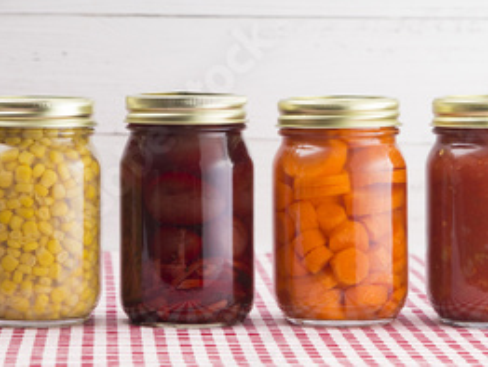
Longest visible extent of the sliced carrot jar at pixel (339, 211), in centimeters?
13 centimeters
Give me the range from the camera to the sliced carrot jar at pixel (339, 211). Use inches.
37 inches
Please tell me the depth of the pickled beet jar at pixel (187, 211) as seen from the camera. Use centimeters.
93 centimeters
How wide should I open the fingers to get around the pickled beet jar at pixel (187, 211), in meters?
0.07 meters
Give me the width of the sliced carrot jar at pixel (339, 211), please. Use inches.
3 inches
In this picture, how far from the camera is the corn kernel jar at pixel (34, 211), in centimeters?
93 centimeters
